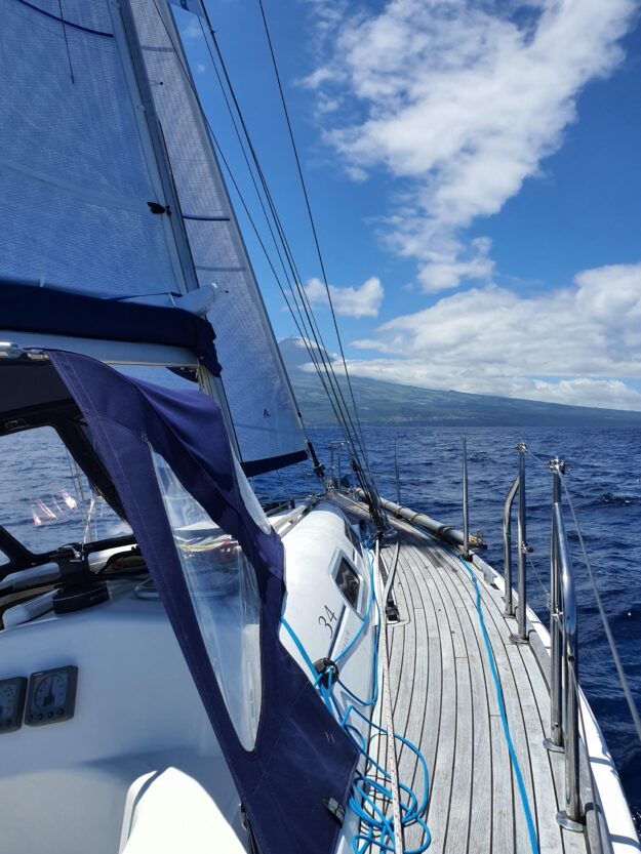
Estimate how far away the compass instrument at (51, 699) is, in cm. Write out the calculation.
Endpoints: (51, 669), (51, 723)
True size ≈ 12.7 cm
Apparent size = 723 − 669 = 54 px
Focal length ≈ 640 px
Depth = focal length × true size ÷ apparent size = 640 × 12.7 ÷ 54 = 150.5 cm
